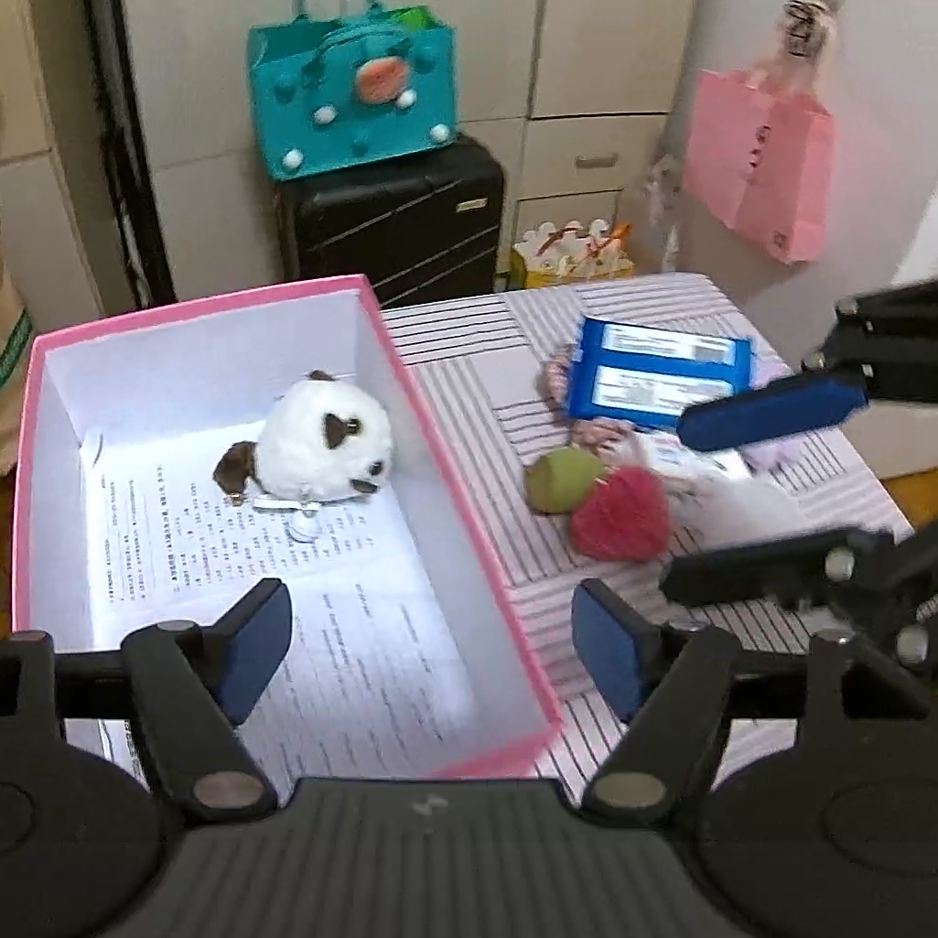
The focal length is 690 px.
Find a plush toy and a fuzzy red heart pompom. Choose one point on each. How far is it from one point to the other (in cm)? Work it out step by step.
Plush toy: pixel (323, 444), depth: about 36.9 cm
Fuzzy red heart pompom: pixel (623, 522), depth: about 38.8 cm
Offset across the image: about 17.8 cm
Depth offset = 38.8 - 36.9 = 1.9 cm
Distance = sqrt(offset across the image^2 + depth offset^2) = sqrt(17.8^2 + 1.9^2) = 17.9 cm
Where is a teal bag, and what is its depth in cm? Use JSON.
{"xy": [343, 93], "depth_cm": 86.5}
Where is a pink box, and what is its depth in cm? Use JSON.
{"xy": [409, 671], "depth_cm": 34.7}
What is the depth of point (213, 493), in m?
0.42
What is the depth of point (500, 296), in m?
0.57
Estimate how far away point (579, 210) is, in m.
1.40
